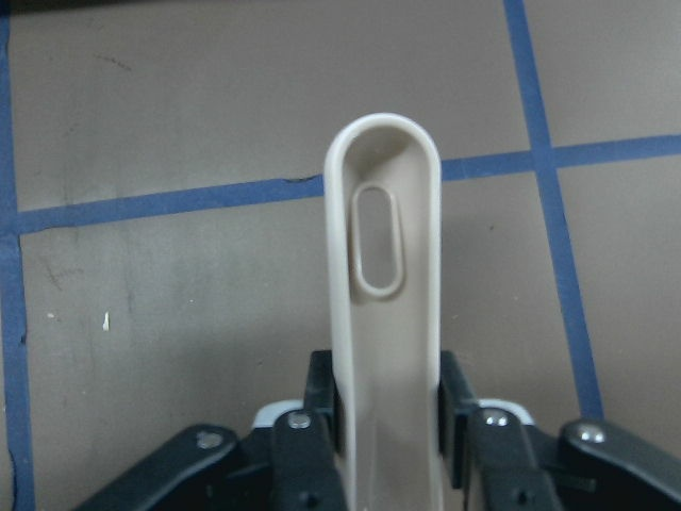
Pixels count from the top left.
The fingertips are 53 millimetres off the table.
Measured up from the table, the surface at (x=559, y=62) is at 0 millimetres.
